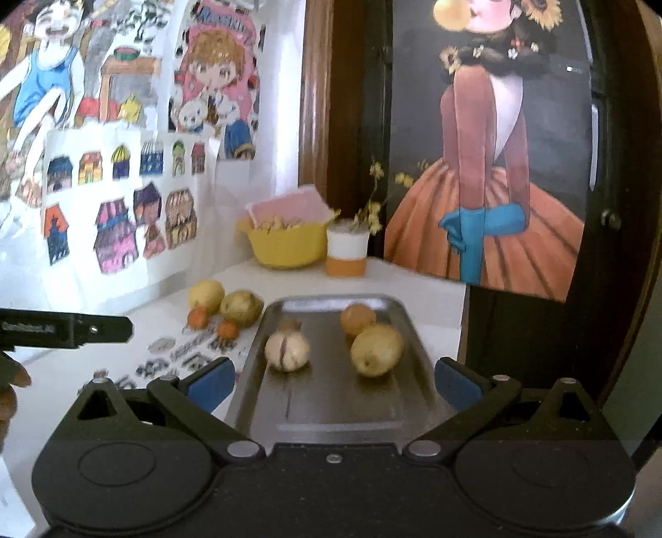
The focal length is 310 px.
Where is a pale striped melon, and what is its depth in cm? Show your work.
Pixel: (286, 352)
Edges: (264, 351), (309, 352)
Size in the image = √((309 − 264)² + (352 − 351)²) = 45 px
Physical size ≈ 4.9 cm
Distance = focal length × physical size / size in the image = 310 × 4.9 / 45 = 33.8 cm
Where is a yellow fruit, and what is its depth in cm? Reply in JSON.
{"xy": [206, 295], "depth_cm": 42.5}
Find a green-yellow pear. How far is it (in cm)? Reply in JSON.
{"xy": [241, 306], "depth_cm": 39.2}
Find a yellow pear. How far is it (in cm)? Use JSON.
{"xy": [377, 350], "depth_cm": 30.8}
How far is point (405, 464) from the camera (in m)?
0.051
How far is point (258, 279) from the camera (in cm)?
59.0
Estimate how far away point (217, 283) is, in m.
0.447
